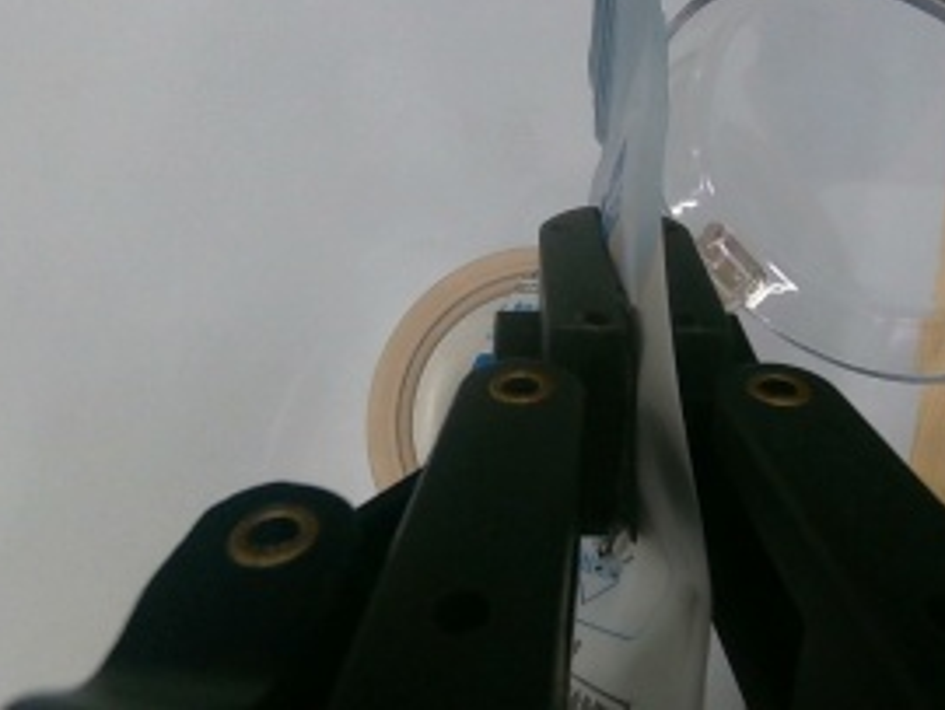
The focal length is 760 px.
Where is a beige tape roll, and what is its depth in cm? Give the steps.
Location: (439, 334)
Edge pixels: (369, 450), (511, 250)
Size in pixels = √((511 − 369)² + (450 − 250)²) = 245 px
Physical size ≈ 5.3 cm
Distance from the camera = focal length × physical size ÷ size in pixels = 760 × 5.3 ÷ 245 = 16.4 cm
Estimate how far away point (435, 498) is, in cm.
6.3
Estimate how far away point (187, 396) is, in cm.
24.3
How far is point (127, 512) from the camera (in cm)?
23.4
